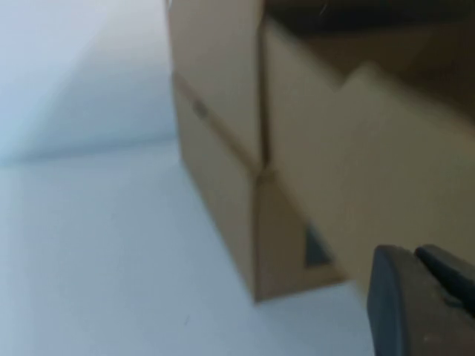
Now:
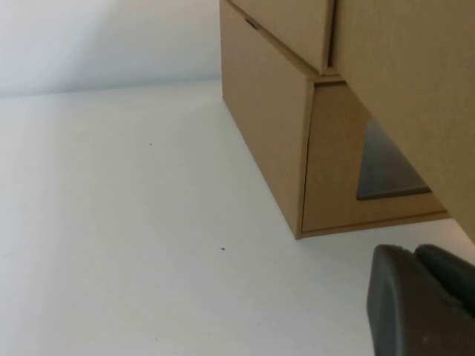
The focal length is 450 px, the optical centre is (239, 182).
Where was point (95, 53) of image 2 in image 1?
[57, 122]
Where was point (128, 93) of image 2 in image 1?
[90, 157]
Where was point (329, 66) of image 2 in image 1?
[267, 162]
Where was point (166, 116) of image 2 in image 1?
[129, 181]
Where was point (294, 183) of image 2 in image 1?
[247, 257]
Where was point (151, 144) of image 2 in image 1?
[115, 213]
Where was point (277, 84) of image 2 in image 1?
[227, 168]
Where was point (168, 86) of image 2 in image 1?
[130, 148]
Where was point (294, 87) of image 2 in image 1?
[240, 176]
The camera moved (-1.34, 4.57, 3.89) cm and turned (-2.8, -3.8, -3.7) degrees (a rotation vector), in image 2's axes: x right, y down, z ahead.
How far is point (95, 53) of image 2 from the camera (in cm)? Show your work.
Same point in image 1: (57, 122)
Lens distortion: small
Without the rotation = (57, 122) rotated by (2.8, 3.8, 3.7) degrees = (94, 91)
Shift in y = 91 - 53 = 38 px
Pixels from centre = 91 - 182 = -91 px
Depth = (focal length · move down - pixels from centre · move ahead) / shift = (450 · 4.57 - (-91) · 3.89) / 38 = (2056.5 - (-353.99)) / 38 = 2410.49 / 38 = 63.4 cm
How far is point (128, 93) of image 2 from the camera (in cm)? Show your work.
Same point in image 1: (90, 157)
Lens distortion: small
Without the rotation = (90, 157) rotated by (2.8, 3.8, 3.7) degrees = (124, 127)
Shift in y = 127 - 93 = 34 px
Pixels from centre = 127 - 182 = -55 px
Depth = (focal length · move down - pixels from centre · move ahead) / shift = (450 · 4.57 - (-55) · 3.89) / 34 = (2056.5 - (-213.95)) / 34 = 2270.45 / 34 = 66.8 cm
